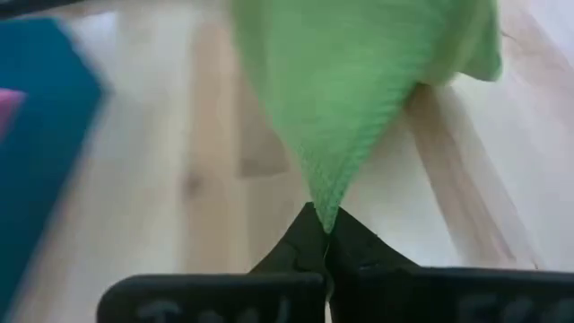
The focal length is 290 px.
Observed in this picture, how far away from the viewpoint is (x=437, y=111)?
0.709ft

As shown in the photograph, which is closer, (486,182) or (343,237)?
(343,237)

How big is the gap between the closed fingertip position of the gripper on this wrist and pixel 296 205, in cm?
9.1

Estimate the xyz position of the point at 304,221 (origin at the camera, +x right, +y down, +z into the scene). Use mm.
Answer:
(5, 17, 87)

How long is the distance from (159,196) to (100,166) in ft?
0.216

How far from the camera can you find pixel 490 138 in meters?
0.200

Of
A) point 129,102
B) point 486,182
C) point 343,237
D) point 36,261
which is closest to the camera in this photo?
point 343,237

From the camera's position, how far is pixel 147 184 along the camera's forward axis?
0.741 feet

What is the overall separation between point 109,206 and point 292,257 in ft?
0.685

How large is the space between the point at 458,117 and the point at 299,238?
0.623ft

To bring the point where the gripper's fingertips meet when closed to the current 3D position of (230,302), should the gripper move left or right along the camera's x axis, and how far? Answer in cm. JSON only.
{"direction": "left", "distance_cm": 1.8}

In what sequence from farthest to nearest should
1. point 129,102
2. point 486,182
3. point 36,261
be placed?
point 129,102 → point 36,261 → point 486,182

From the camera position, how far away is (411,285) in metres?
0.041

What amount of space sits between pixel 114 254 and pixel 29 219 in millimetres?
65

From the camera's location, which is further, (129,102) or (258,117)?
(129,102)

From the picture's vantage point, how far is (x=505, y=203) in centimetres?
17.9

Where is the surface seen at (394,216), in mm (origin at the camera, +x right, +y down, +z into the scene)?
(68, 34, 186)

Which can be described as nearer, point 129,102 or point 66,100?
point 66,100

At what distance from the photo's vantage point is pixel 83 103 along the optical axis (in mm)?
251

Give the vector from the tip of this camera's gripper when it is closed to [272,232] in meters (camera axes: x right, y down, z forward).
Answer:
(-0.021, 0.028, 0.084)

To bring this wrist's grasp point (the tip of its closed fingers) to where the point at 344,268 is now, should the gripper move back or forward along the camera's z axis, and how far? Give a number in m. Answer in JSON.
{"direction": "back", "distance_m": 0.039}

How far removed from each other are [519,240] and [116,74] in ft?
1.173

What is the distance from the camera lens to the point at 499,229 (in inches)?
6.81

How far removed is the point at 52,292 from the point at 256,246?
0.474ft

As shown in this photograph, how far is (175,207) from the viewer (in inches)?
8.38

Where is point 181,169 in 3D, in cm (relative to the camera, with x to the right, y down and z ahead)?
(-8.2, 0.5, 22.7)

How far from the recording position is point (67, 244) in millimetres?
212
